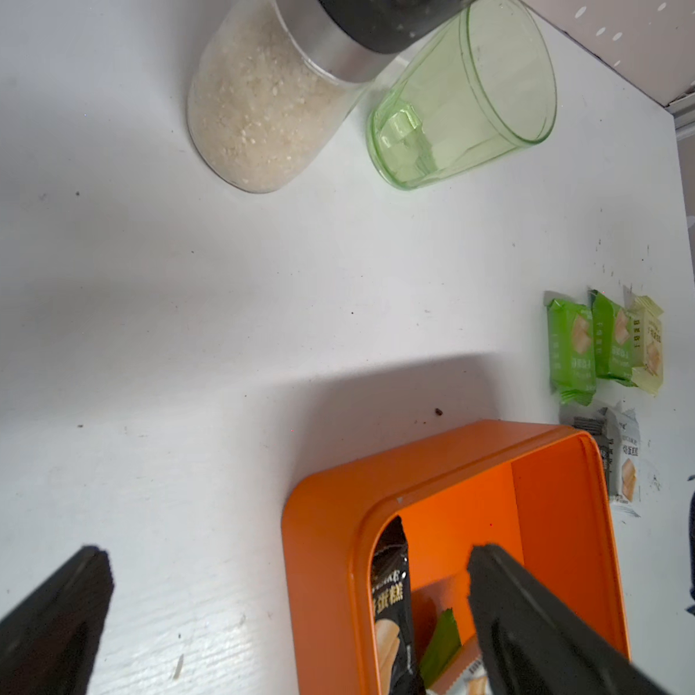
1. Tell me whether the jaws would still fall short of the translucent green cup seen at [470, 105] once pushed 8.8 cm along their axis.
Yep.
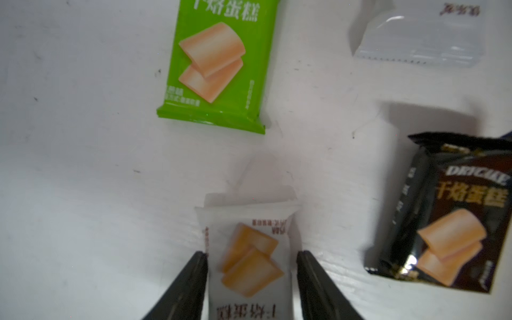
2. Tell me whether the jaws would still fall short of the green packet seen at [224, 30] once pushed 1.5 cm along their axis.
Yep.
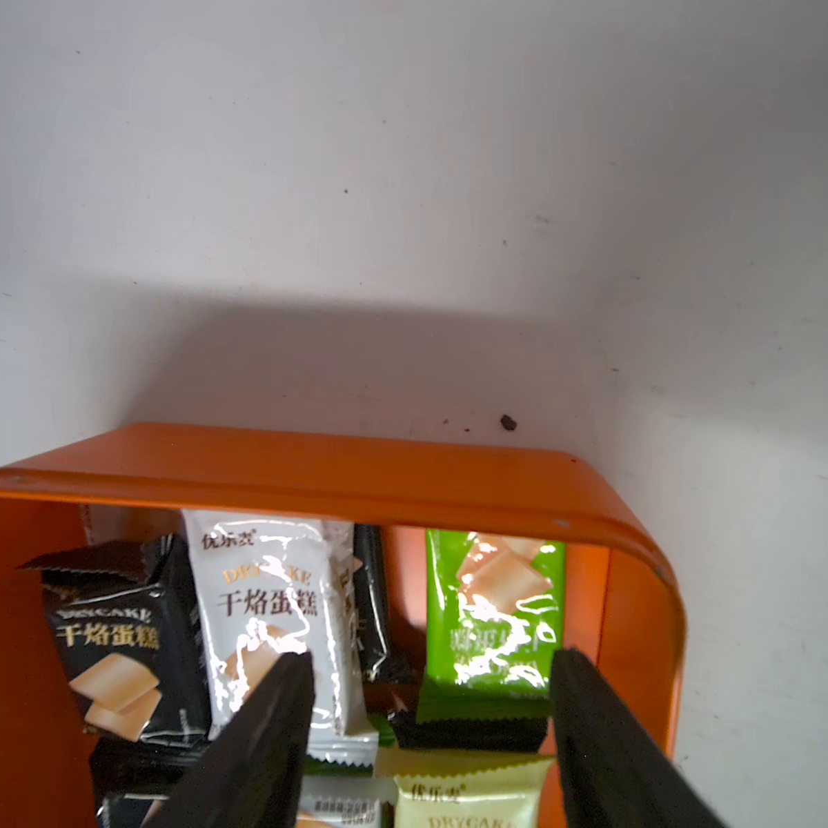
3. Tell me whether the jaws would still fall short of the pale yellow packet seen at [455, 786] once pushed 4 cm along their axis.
Nope.
